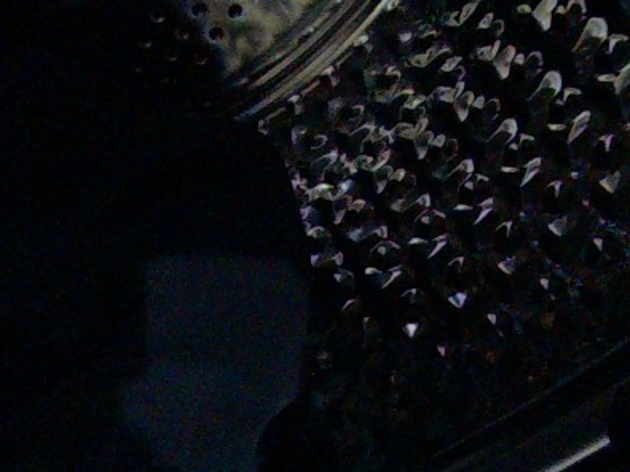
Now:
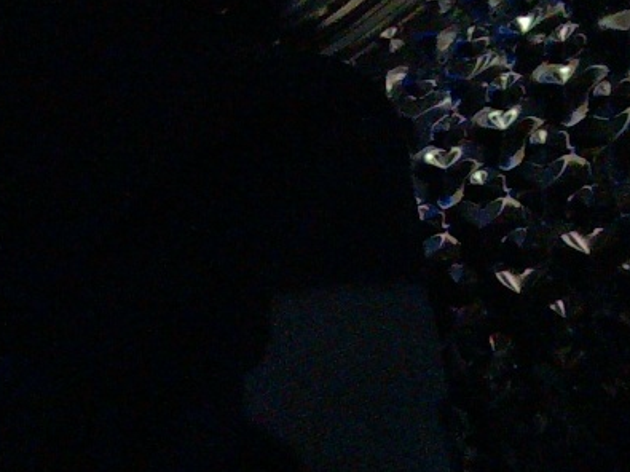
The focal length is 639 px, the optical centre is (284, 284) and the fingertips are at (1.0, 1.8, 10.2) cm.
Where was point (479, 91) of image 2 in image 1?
[356, 144]
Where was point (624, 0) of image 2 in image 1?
[449, 81]
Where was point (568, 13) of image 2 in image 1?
[415, 88]
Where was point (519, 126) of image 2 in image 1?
[384, 169]
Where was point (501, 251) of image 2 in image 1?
[370, 258]
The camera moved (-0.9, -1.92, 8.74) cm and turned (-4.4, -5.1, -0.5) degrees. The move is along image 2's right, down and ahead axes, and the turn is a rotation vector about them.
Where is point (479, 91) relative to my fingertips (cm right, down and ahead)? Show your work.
In image 1: (356, 144)
Lens distortion: small
With the camera's turn undone = (356, 144) rotated by (4.4, 5.1, 0.5) degrees = (418, 90)
Disparity in x = 418 - 479 = -61 px
Pixels from centre = 418 - 284 = 134 px
Depth = (focal length × move right - pixels from centre × move ahead) / disparity = (639 × (-0.9) - 134 × 8.74) / (-61) = (-575.1 - 1171.16) / (-61) = -1746.26 / (-61) = 28.6 cm
Right of the camera = (x - centre x) × depth / focal length = (479 - 284) × 28.6 / 639 = 8.7 cm
Down from the camera = (y - centre y) × depth / focal length = (91 - 284) × 28.6 / 639 = -8.6 cm
From the fingertips = (right, down, depth) - fingertips = (8.7, -8.6, 28.6) - (1.0, 1.8, 10.2) = (7.7, -10.4, 18.4) cm
Is that point where the fingertips would close? no
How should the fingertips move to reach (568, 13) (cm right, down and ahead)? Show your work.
In image 1: (415, 88)
Lens distortion: small
With the camera's turn undone = (415, 88) rotated by (4.4, 5.1, 0.5) degrees = (482, 29)
Disparity in x = 482 - 568 = -86 px
Pixels from centre = 482 - 284 = 198 px
Depth = (focal length × move right - pixels from centre × move ahead) / disparity = (639 × (-0.9) - 198 × 8.74) / (-86) = (-575.1 - 1730.52) / (-86) = -2305.62 / (-86) = 26.8 cm
Right of the camera ≈ 12.0 cm
Down from the camera ≈ -11.4 cm
From the fingertips = (right, down, depth) - fingertips = (12.0, -11.4, 26.8) - (1.0, 1.8, 10.2) = (11.0, -13.2, 16.6) cm
Is that point where the fingertips would close? no
